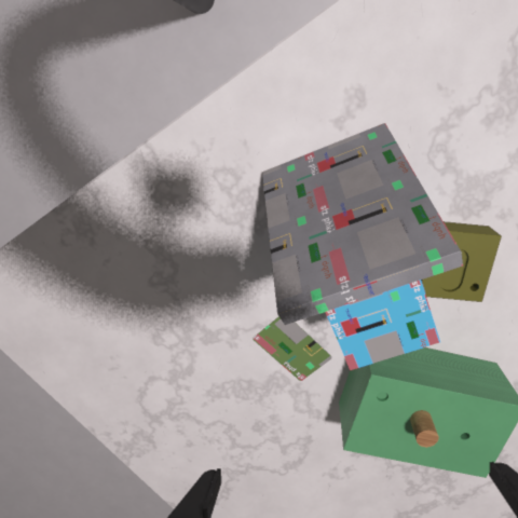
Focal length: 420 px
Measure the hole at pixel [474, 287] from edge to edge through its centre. approximately 0.4 inches
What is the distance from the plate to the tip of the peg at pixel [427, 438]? approximately 1.1 inches
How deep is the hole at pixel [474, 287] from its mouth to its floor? approximately 0.5 inches
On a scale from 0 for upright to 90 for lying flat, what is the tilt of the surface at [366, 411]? approximately 90°
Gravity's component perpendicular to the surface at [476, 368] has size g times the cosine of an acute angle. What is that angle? approximately 90°
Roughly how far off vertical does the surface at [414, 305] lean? approximately 90°
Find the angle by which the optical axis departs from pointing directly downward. approximately 24°
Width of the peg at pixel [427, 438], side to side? approximately 0.9 inches
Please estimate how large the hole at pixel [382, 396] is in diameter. approximately 0.5 inches
